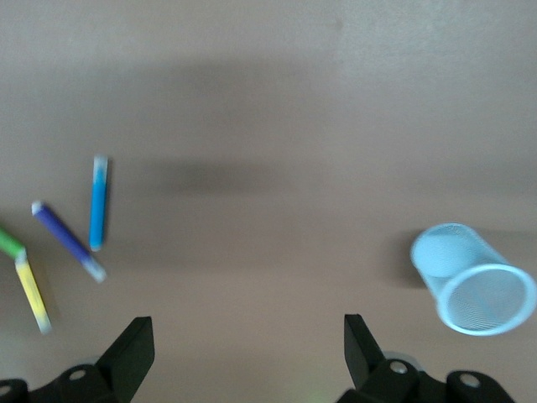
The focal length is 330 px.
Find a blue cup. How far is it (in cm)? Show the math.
Location: (483, 295)
Opposite edges: (440, 317), (495, 250)
Size in the image = √((495 - 440)² + (317 - 250)²) = 87 px
Real size ≈ 9.3 cm
Depth = focal length × real size / size in the image = 330 × 9.3 / 87 = 35.3 cm
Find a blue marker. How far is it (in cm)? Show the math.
Location: (42, 211)
Opposite edges: (33, 203), (105, 278)
Size in the image = √((105 - 33)² + (278 - 203)²) = 104 px
Real size ≈ 14.0 cm
Depth = focal length × real size / size in the image = 330 × 14.0 / 104 = 44.4 cm
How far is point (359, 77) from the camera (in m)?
0.34
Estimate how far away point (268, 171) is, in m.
0.39
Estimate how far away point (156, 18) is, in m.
0.33
